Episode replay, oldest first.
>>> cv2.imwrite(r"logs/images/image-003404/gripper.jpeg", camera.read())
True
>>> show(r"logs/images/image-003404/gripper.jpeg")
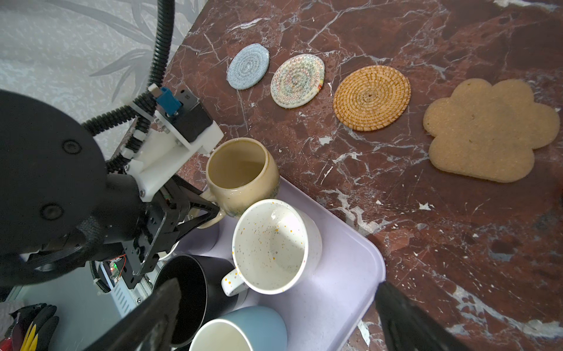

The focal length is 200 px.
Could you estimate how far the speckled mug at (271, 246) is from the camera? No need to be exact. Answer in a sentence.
The range from the camera to the speckled mug at (271, 246) is 297 mm.

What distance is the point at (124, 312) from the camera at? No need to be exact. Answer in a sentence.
The point at (124, 312) is at a depth of 392 mm.

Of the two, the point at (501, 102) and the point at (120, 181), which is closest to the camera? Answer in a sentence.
Out of the point at (501, 102) and the point at (120, 181), closest to the camera is the point at (120, 181).

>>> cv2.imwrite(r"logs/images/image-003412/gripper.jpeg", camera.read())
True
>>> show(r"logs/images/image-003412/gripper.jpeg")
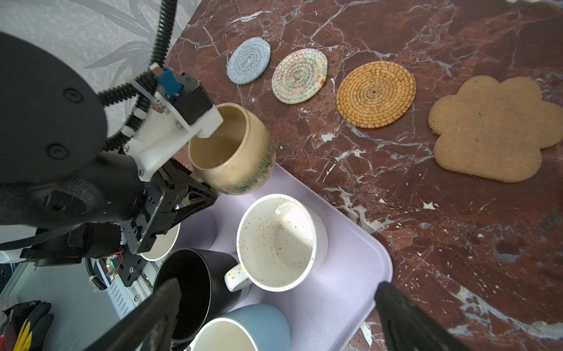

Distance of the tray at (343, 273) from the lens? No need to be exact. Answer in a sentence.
Relative to the camera, the tray at (343, 273) sits at a depth of 252 mm.

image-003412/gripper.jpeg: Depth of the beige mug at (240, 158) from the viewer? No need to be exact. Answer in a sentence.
Seen from the camera, the beige mug at (240, 158) lies at a depth of 211 mm.

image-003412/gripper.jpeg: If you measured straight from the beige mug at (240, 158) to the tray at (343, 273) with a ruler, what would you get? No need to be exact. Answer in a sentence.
The straight-line distance between the beige mug at (240, 158) and the tray at (343, 273) is 187 mm.

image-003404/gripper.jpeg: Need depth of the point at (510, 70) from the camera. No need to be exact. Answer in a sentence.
As far as I can tell, the point at (510, 70) is 246 mm from the camera.

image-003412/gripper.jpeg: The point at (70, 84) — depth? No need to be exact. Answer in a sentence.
The point at (70, 84) has a depth from the camera of 93 mm.

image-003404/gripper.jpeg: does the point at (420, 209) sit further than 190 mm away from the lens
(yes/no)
Yes.

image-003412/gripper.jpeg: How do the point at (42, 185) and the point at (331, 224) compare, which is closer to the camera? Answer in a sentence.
Measured from the camera, the closer of the point at (42, 185) and the point at (331, 224) is the point at (42, 185).

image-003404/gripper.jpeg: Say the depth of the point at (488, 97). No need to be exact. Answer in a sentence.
The estimated depth of the point at (488, 97) from the camera is 242 mm.

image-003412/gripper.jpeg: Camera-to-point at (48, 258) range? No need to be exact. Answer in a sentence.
The depth of the point at (48, 258) is 305 mm.

